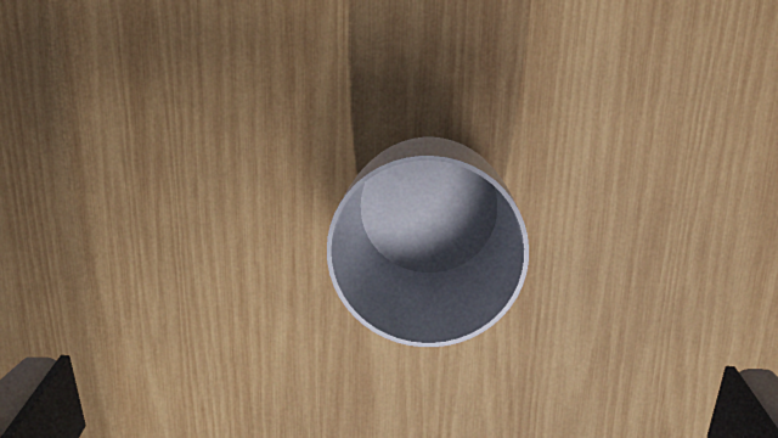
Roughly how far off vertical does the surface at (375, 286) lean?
3 degrees
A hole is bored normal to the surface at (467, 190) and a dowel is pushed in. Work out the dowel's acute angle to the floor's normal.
0 degrees
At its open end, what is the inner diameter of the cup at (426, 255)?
5 cm
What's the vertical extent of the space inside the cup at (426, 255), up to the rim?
4 cm
